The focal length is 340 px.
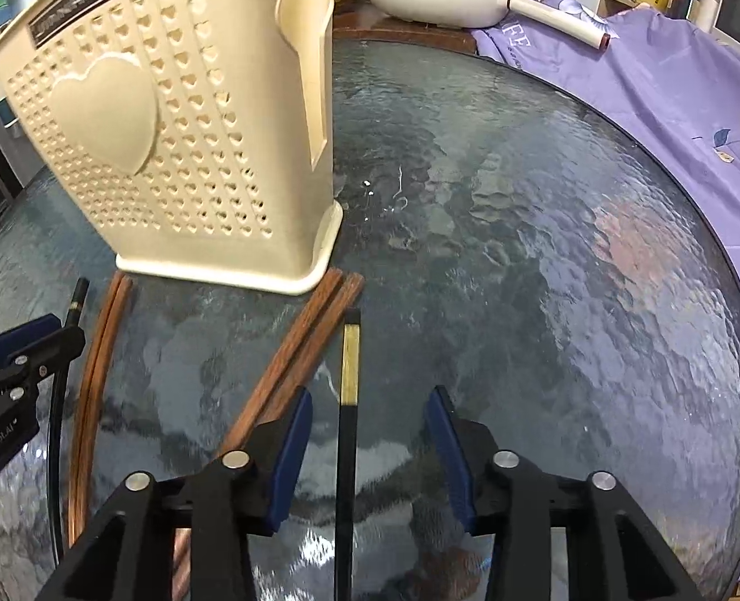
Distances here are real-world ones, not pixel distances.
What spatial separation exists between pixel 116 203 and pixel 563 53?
0.62m

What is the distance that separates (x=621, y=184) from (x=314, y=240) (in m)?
0.26

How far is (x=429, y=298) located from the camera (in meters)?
0.15

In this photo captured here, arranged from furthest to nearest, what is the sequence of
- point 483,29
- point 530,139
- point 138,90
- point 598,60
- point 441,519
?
1. point 483,29
2. point 598,60
3. point 530,139
4. point 441,519
5. point 138,90

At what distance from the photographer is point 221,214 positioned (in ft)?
0.40

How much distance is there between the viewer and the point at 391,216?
0.18 meters

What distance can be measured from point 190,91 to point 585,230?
21.8 cm

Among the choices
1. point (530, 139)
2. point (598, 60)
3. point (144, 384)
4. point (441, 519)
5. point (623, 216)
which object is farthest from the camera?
point (598, 60)

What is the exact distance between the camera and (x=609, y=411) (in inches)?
4.85

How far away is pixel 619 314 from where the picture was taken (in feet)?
0.49

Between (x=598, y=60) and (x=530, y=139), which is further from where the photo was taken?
(x=598, y=60)

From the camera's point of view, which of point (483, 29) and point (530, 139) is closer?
point (530, 139)

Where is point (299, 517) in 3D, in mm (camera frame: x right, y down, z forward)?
(-26, 79, 105)

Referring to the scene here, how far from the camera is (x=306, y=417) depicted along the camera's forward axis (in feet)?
0.35

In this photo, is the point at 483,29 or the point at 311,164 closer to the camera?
the point at 311,164

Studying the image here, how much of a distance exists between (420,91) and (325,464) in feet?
1.04

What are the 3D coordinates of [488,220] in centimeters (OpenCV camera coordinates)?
(6.8, -4.6, 18.4)

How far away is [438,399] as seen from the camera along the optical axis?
110 millimetres

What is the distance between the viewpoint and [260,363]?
0.14m

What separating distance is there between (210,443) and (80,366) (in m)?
0.10

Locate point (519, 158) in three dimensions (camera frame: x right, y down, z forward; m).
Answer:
(0.112, -0.107, 0.223)

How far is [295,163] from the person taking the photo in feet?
0.34

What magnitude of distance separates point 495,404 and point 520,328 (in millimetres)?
39
